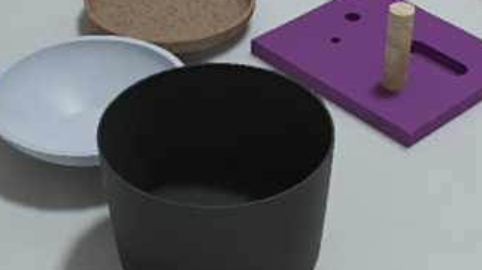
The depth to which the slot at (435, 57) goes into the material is 0.9cm.
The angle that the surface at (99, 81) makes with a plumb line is 53 degrees.
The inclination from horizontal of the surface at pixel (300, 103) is 88 degrees.
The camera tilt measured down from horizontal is 38 degrees.
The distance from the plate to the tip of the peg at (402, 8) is 5.4cm.
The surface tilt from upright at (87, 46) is 29 degrees.
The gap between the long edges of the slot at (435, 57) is 1.6cm.
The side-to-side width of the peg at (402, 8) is 1.5cm.
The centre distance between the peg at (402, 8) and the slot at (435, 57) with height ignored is 4.2cm.
